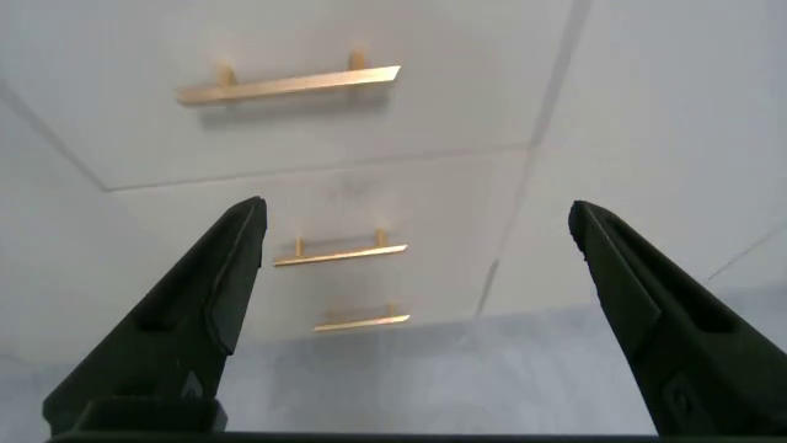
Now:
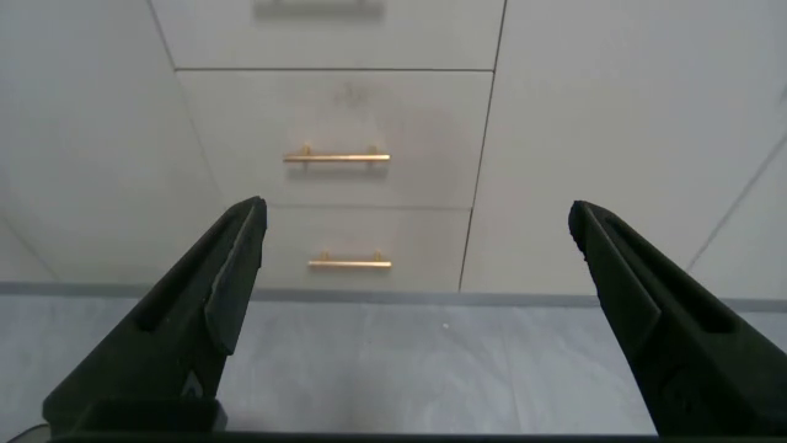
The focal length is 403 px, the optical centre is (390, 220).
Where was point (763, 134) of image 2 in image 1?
out of view
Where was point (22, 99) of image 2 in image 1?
out of view
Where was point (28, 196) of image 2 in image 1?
out of view
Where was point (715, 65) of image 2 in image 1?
out of view
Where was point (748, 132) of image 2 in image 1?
out of view
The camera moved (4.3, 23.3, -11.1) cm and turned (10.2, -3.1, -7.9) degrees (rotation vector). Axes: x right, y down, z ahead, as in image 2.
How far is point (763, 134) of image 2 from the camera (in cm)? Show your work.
Same point in image 1: out of view, so can't triangulate
Depth by eye ~ 56.7 cm
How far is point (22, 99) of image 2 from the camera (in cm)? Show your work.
Same point in image 1: out of view, so can't triangulate
Depth by eye ~ 53.9 cm
